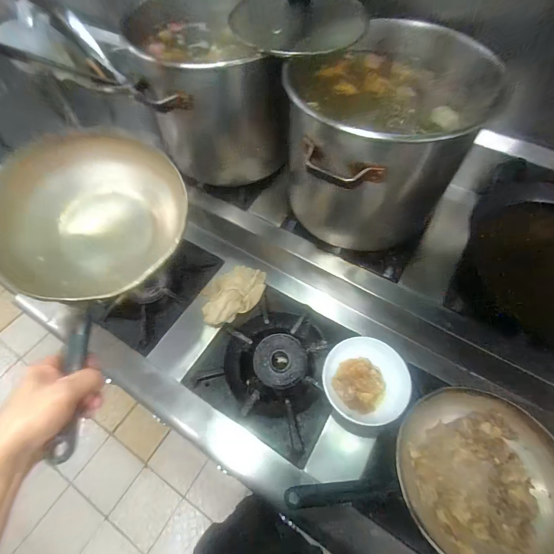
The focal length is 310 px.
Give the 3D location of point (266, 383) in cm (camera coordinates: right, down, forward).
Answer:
(-2.4, 24.6, 71.2)

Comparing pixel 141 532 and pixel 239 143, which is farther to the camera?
pixel 141 532

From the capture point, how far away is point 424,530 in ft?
1.541

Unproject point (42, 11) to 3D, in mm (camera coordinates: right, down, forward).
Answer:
(-802, -906, 1059)

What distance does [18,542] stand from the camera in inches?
43.72

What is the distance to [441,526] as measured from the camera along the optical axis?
512 millimetres

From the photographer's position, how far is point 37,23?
1.095 m

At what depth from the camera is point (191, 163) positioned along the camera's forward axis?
794 millimetres

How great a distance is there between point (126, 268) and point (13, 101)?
1388 mm

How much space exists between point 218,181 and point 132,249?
1.115 ft

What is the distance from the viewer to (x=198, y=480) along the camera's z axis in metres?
1.252

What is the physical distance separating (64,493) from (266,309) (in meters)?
1.202

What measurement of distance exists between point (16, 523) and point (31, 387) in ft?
4.272

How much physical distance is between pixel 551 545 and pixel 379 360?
36.4cm

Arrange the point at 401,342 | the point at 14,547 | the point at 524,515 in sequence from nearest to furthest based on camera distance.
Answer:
1. the point at 524,515
2. the point at 401,342
3. the point at 14,547

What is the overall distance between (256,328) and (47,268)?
41.5 centimetres

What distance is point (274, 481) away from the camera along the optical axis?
0.594 m

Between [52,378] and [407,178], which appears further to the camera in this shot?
[407,178]

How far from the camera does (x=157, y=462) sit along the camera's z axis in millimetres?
1278

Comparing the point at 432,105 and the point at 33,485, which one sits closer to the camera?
the point at 432,105

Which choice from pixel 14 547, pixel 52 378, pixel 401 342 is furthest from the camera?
pixel 14 547

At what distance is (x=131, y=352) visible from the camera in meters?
0.699

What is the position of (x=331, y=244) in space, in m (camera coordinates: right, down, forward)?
(0.127, -0.076, 0.718)
